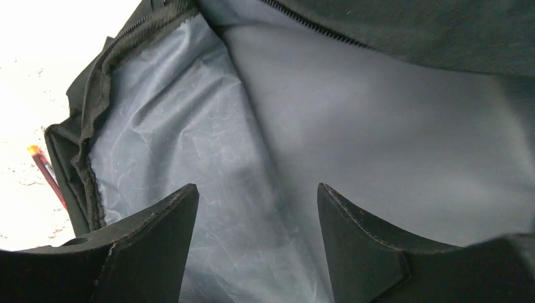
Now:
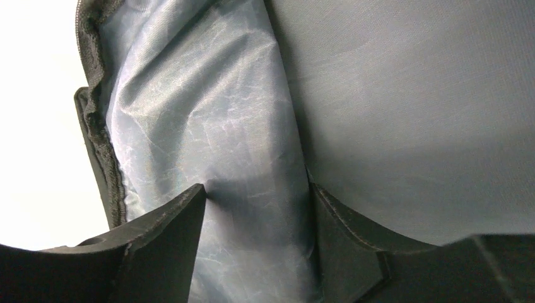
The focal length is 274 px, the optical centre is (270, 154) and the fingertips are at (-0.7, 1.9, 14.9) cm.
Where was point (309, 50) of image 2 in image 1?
[259, 86]
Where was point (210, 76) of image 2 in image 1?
[197, 104]
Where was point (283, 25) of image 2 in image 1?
[241, 72]
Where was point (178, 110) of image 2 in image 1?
[174, 128]
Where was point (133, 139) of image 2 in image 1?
[136, 152]
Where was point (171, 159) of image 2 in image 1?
[162, 169]
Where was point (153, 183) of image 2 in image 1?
[147, 189]
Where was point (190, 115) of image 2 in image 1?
[181, 133]
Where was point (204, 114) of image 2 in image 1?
[193, 131]
